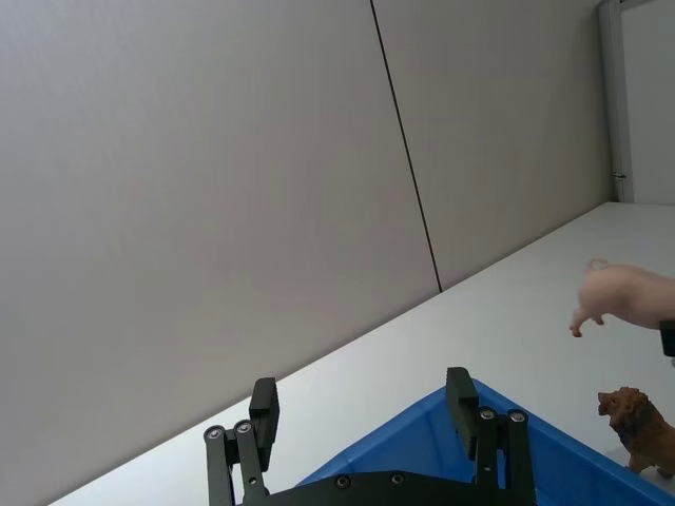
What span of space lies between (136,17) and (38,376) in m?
0.384

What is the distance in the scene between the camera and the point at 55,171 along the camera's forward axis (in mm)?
411

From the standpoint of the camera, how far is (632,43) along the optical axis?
2.154 ft

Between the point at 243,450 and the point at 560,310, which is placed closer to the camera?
the point at 243,450

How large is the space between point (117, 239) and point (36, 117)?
0.137 meters

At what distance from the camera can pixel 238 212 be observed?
49.2 cm

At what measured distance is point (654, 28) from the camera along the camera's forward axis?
0.627m

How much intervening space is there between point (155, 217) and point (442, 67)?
43.1 centimetres

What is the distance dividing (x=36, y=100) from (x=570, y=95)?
75.2 cm

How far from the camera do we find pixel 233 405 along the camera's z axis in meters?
0.515

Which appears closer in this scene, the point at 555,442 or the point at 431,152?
the point at 555,442

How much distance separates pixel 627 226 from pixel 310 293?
21.23 inches

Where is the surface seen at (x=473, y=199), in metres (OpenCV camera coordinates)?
(0.208, -0.073, 0.646)

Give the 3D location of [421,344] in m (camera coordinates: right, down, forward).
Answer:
(0.105, 0.125, 0.532)

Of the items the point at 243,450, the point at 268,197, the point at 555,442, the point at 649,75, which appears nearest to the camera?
the point at 243,450

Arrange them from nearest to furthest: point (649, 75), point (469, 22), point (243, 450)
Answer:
point (243, 450)
point (469, 22)
point (649, 75)

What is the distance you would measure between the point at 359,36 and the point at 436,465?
487 mm

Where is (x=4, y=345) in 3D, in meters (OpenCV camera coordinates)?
(-0.334, 0.099, 0.411)

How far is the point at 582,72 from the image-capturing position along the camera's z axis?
2.289ft

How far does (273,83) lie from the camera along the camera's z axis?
0.491 metres

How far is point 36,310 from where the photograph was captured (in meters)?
0.416

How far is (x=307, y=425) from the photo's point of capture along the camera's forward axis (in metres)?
0.443
